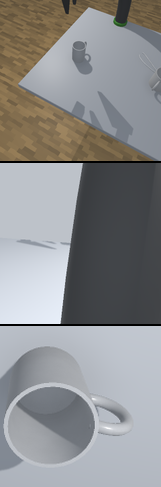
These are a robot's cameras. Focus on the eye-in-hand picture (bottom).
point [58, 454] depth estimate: 0.295 m
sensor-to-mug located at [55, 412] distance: 0.366 m
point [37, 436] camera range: 0.320 m
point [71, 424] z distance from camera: 0.330 m
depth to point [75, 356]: 0.351 m
